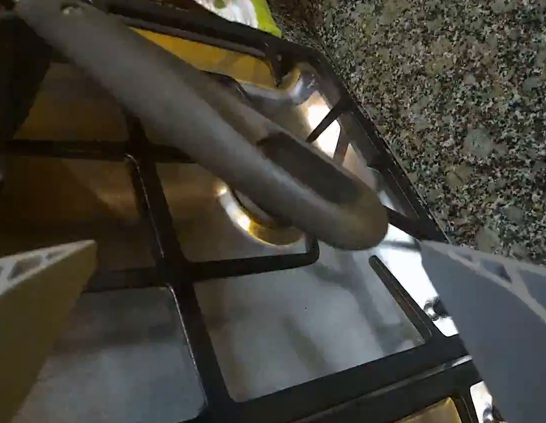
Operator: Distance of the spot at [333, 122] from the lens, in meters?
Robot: ~0.422 meters.
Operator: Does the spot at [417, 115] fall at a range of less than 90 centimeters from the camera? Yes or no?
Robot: Yes.
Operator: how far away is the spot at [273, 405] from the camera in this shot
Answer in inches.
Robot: ~8.9 inches.
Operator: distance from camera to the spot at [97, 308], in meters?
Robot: ~0.215 meters.
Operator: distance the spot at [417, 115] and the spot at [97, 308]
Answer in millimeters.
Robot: ~362 millimeters.
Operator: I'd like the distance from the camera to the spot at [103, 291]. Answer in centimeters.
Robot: ~21.6 centimeters.
